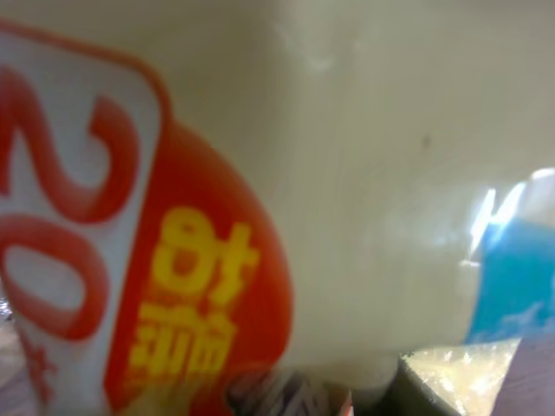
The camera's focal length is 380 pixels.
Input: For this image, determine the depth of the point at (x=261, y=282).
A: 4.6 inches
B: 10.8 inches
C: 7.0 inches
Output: A
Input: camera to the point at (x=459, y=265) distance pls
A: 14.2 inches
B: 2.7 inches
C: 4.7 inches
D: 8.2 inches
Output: C
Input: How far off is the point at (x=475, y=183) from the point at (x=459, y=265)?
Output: 1.1 inches
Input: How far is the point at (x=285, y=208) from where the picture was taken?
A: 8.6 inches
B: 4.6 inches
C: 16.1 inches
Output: B
